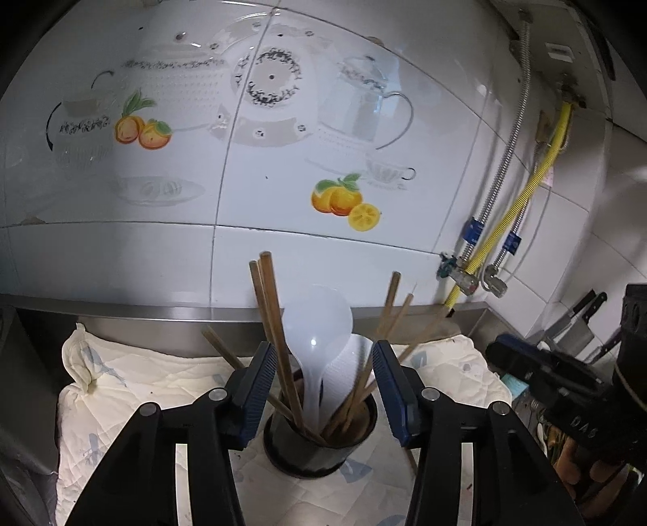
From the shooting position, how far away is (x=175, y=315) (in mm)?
258

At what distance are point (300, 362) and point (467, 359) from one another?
447mm

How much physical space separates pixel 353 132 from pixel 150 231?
0.24 metres

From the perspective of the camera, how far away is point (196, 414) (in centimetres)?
6.7

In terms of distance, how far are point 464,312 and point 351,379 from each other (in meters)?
0.39

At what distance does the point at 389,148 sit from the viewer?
10.32 inches

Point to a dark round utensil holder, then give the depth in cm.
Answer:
(318, 448), 18.9 cm

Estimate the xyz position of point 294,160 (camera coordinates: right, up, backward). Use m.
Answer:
(-0.031, 0.124, -0.235)

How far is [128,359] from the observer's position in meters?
0.24

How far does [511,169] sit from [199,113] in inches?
20.74

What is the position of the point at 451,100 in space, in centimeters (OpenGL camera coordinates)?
(17.7, 25.0, -24.5)

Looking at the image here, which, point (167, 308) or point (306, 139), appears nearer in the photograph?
point (306, 139)

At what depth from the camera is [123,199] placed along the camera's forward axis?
0.598ft

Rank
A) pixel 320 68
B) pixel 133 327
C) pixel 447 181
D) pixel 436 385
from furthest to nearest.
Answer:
1. pixel 436 385
2. pixel 447 181
3. pixel 133 327
4. pixel 320 68

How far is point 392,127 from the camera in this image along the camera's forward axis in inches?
9.73

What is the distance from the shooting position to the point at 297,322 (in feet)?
0.85

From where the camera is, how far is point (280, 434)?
0.702 feet

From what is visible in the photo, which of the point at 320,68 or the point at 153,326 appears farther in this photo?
the point at 153,326

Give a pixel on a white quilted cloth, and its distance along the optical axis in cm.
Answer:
[133, 388], 24.4 cm
